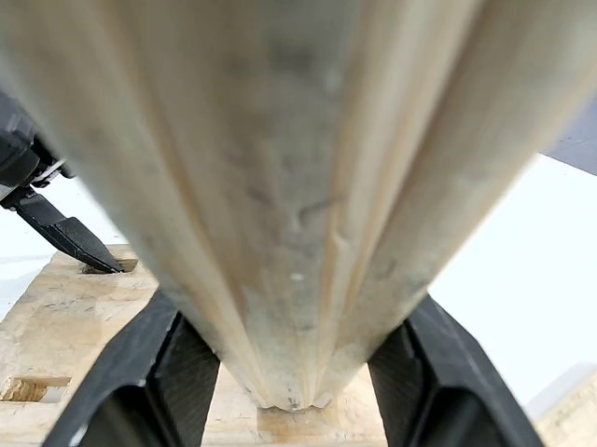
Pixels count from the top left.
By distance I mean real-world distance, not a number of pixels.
### Checking: how far is pixel x=339, y=196 from pixel x=475, y=162? A rough figure will do.
2 inches.

### Say the depth of pixel x=290, y=201.
Options: 3 inches | 2 inches | 7 inches | 5 inches
5 inches

### How far is pixel x=475, y=162 from where the picture was taken?
Options: 4 inches | 3 inches
4 inches

### Could you estimate how far pixel x=339, y=196 is from the camera?
Options: 5 inches | 7 inches | 3 inches
5 inches

